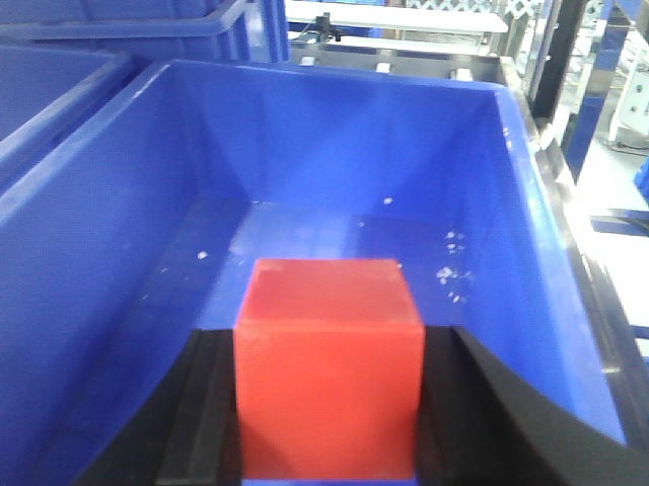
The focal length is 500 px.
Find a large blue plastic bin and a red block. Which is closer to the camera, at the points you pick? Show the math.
Large blue plastic bin: at (53, 88), depth ≈ 54.7 cm
Red block: at (330, 329), depth ≈ 8.4 cm
Depths: 8.4 < 54.7
Answer: red block
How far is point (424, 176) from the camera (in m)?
0.545
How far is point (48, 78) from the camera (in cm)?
54.0
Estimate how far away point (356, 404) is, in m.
0.088
